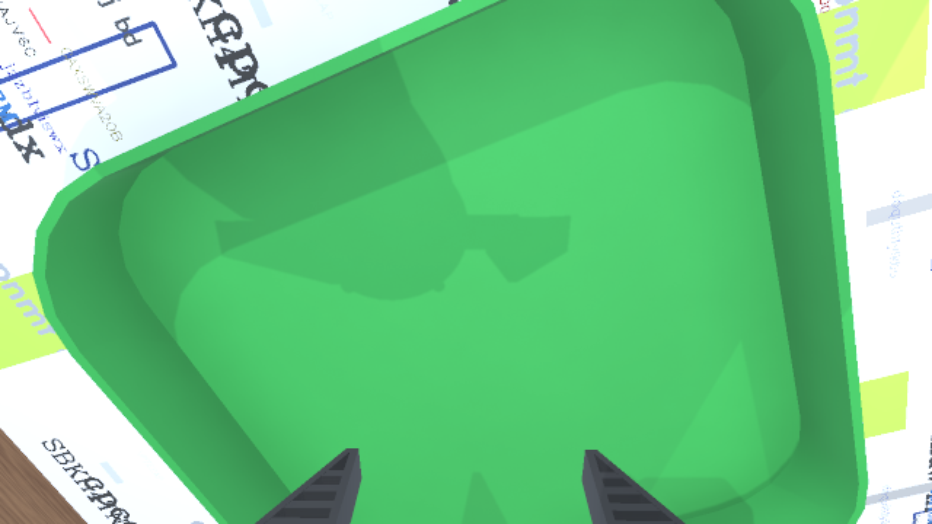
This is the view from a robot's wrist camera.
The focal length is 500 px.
Input: How much left-right adjustment before the fingers are lined up with point [85, 67]? Give it in cm. A rough figure will do. Number only. Positive means right.
Output: -14
Input: How much left-right adjustment before the fingers are lined up with point [650, 465]? Give it in cm. A rough figure will do. Number only. Count right as positive.
Output: +10
Input: How much left-right adjustment before the fingers are lined up with point [693, 438]? Give it in cm. A rough figure will do. Number only. Use signs: + is right.
Output: +12
Input: Tell me the end-effector-frame translation to the tray near [491, 271]. Give it in cm. A rough figure will do. Number only. Positive means right and down and forward.
Output: [+1, -3, +9]
Input: What is the forward (approach-axis) distance from the jaw tips to point [85, 67]? Give it in cm. A rough figure will do. Number only.
Output: 8
